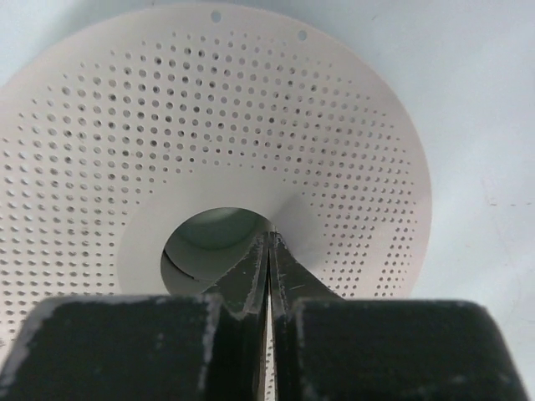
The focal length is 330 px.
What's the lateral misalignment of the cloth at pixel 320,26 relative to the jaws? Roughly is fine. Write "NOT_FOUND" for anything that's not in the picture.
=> NOT_FOUND
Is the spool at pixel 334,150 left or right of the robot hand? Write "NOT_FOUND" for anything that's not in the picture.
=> Right
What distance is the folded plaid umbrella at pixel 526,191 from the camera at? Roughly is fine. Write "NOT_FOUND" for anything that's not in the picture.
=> NOT_FOUND
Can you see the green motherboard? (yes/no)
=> No
